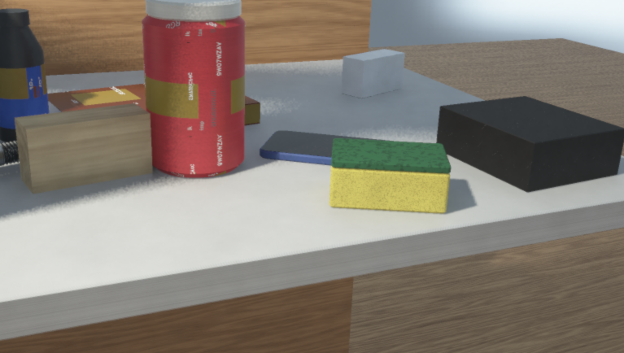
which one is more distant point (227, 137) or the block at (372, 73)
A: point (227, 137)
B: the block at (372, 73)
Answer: B: the block at (372, 73)
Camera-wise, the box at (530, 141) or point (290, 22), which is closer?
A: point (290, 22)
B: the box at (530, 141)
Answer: B: the box at (530, 141)
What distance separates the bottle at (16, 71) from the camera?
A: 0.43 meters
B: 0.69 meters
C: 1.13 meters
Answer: B: 0.69 meters
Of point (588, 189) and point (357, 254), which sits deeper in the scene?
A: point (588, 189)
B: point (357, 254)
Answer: A: point (588, 189)
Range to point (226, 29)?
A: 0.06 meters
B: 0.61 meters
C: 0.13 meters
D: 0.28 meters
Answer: B: 0.61 meters
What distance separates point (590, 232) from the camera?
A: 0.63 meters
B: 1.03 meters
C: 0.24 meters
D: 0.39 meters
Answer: A: 0.63 meters
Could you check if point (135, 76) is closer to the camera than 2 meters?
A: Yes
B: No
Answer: A: Yes
